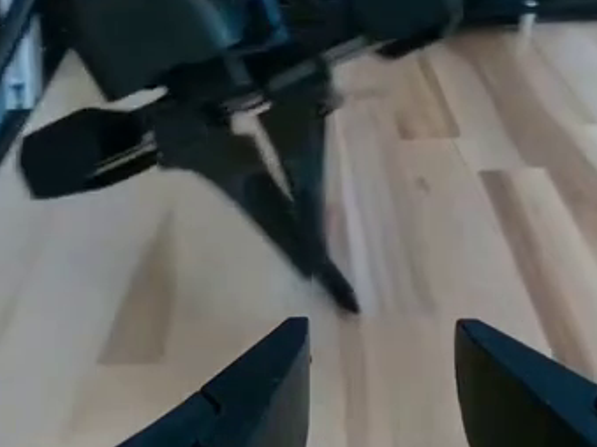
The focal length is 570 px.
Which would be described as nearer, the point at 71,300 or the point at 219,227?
the point at 71,300

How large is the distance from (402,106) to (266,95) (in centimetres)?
22.7

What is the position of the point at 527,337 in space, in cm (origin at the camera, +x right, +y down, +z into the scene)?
(11.0, 5.5, 26.5)

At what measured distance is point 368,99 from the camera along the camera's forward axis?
1.439ft

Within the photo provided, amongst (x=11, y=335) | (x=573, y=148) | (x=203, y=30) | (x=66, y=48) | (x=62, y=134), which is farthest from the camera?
(x=66, y=48)

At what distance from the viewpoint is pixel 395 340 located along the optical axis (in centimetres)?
26.9

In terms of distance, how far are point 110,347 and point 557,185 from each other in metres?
0.276

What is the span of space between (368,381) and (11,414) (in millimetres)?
158

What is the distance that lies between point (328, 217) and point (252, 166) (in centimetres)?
12.3

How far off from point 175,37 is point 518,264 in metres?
0.212

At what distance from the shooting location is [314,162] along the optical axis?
0.229 m

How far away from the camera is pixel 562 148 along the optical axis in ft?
1.239

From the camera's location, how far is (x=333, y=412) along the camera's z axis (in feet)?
0.798

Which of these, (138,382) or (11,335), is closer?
(138,382)

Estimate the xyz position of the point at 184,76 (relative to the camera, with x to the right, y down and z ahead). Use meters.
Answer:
(-0.041, -0.053, 0.212)

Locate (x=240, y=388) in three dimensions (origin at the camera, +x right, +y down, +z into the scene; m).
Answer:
(-0.007, 0.022, 0.074)

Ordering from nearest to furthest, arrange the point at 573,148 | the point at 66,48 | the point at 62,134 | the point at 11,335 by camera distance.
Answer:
the point at 62,134
the point at 11,335
the point at 573,148
the point at 66,48

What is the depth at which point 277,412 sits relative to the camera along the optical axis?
0.071 m

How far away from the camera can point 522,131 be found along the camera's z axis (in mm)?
396

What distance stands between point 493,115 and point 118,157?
0.288m

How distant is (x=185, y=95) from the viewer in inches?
8.54

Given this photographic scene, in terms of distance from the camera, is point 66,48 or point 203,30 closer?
point 203,30

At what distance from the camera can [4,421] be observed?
25.1 centimetres
